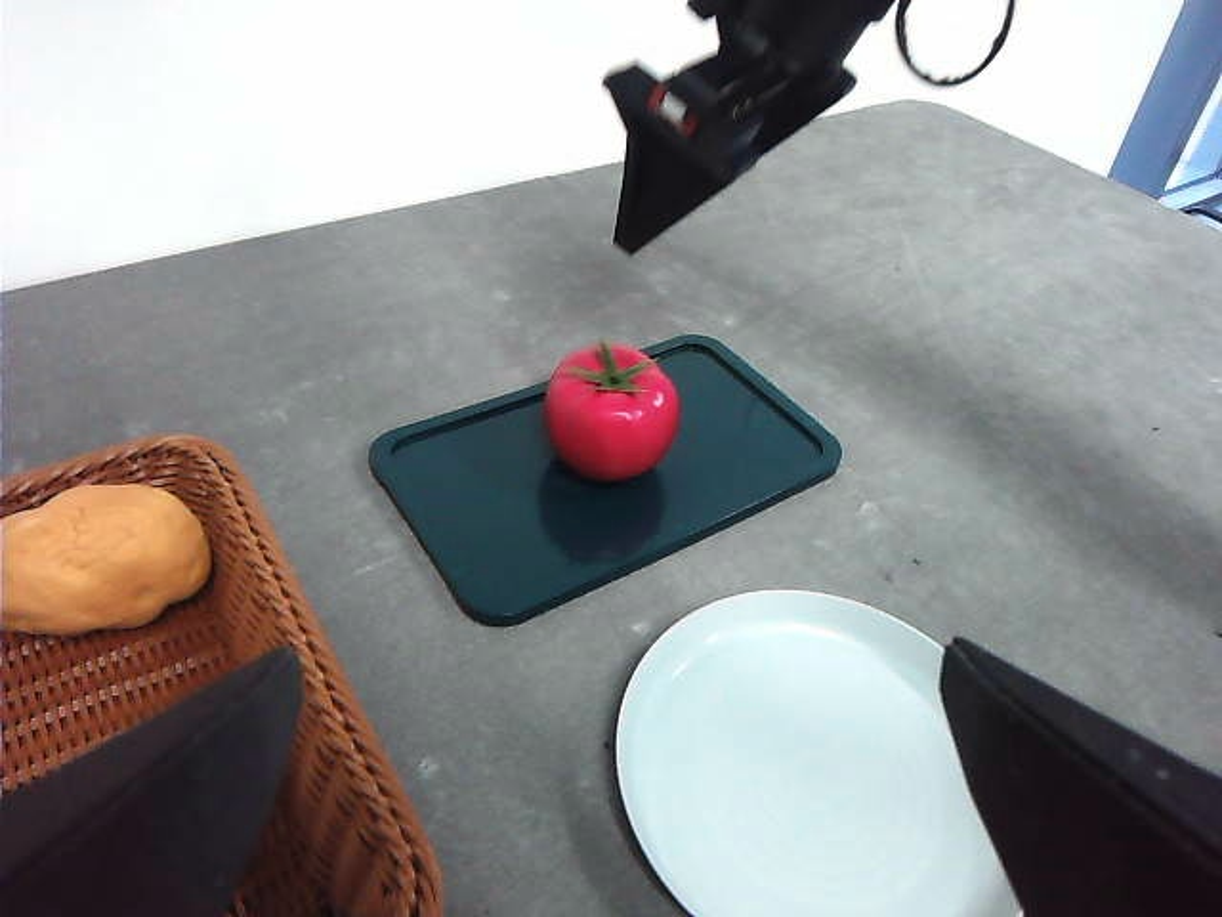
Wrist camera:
Input: I'm curious how wide the tomato at (608,405) is.
Output: 0.078 m
Input: Depth to the plate at (787,763), please.
Output: 0.399 m
Input: i need the depth for the dark tray
Output: 0.488 m
